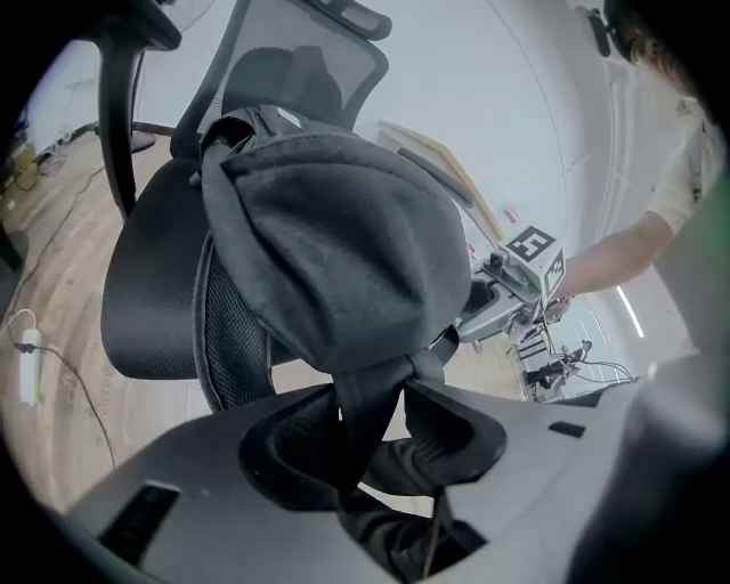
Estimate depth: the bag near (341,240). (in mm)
82mm

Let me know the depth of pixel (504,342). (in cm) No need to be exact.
271cm

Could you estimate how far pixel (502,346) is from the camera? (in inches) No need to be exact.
98in

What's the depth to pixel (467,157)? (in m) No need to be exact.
1.18m

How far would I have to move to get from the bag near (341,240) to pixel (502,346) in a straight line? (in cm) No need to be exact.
348cm

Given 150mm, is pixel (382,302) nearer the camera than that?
Yes

